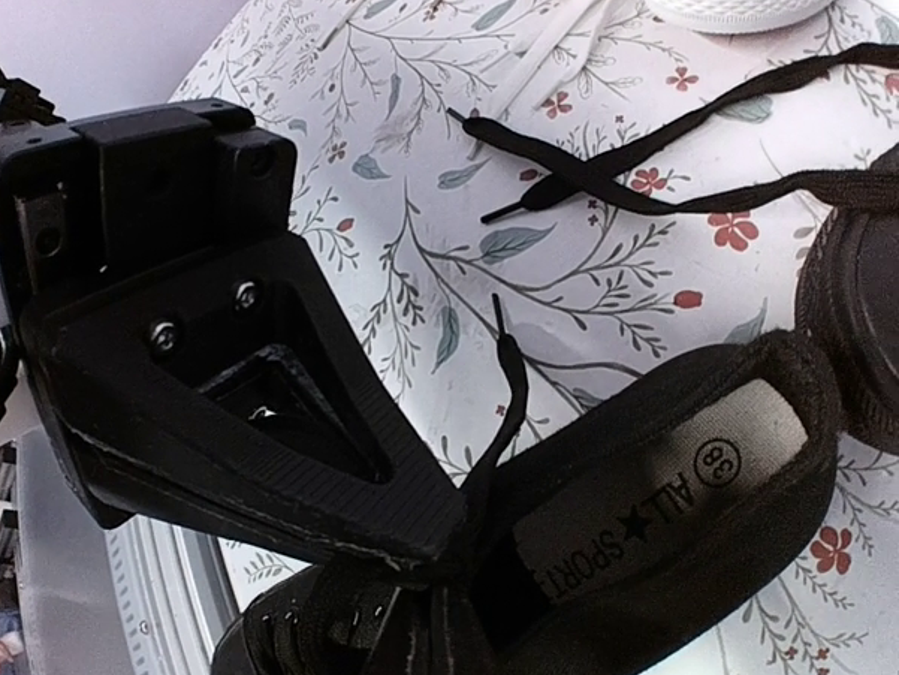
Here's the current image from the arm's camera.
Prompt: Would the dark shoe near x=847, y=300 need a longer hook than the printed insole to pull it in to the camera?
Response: no

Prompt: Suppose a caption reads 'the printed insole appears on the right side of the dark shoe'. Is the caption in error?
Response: yes

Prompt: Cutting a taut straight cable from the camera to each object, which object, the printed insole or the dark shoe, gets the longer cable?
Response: the printed insole

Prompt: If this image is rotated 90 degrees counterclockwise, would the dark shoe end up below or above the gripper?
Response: above

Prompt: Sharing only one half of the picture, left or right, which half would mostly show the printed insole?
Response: right

